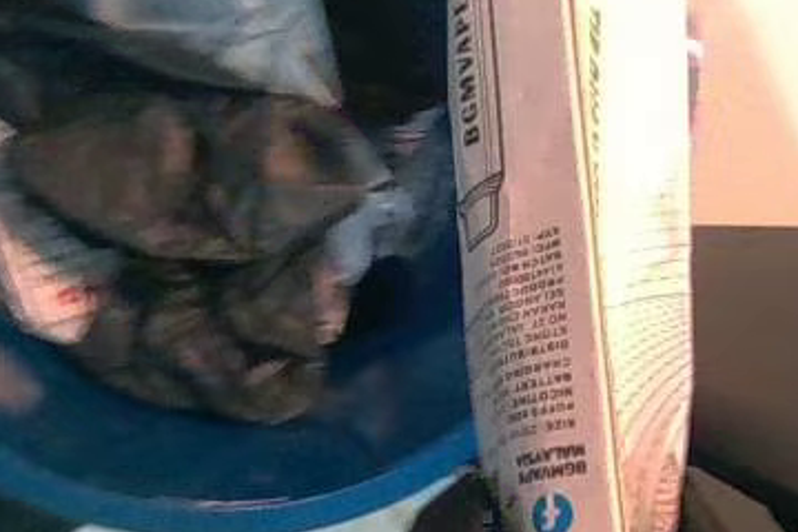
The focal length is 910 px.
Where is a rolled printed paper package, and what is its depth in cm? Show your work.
Location: (566, 282)
Edges: (468, 356), (692, 350)
Size in pixels = √((692 − 468)² + (356 − 350)²) = 224 px
Physical size ≈ 2.4 cm
Distance = focal length × physical size ÷ size in pixels = 910 × 2.4 ÷ 224 = 9.8 cm
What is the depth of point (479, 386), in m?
0.100
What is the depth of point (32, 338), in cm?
37.4
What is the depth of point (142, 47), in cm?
36.5
